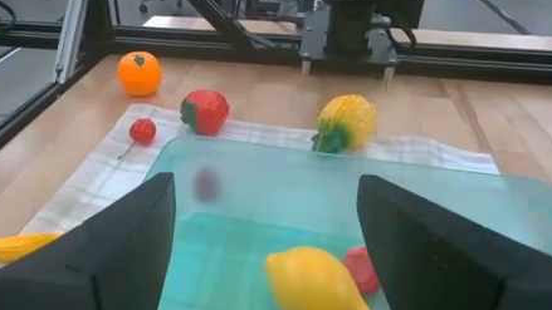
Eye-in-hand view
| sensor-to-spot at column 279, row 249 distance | 29.6 centimetres |
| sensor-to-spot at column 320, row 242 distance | 30.4 centimetres |
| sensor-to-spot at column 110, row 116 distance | 43.6 centimetres |
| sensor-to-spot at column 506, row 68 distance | 54.8 centimetres |
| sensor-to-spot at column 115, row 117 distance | 43.6 centimetres |
